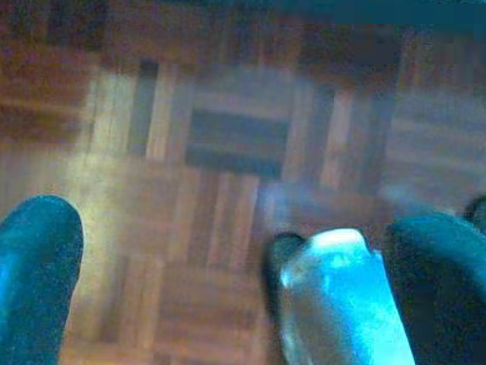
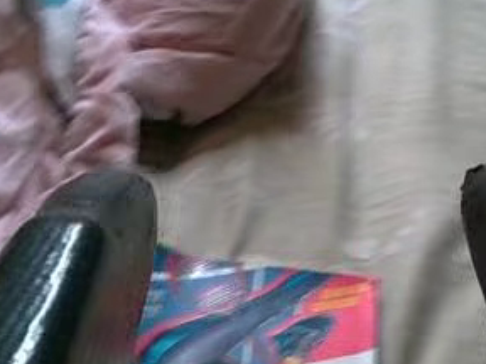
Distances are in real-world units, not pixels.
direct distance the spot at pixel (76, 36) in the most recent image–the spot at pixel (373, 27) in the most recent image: 28 cm
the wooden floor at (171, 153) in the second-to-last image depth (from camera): 67 cm
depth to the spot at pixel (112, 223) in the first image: 68 cm
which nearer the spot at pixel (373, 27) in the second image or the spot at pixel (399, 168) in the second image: The spot at pixel (399, 168) in the second image
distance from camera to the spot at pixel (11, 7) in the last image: 50 cm
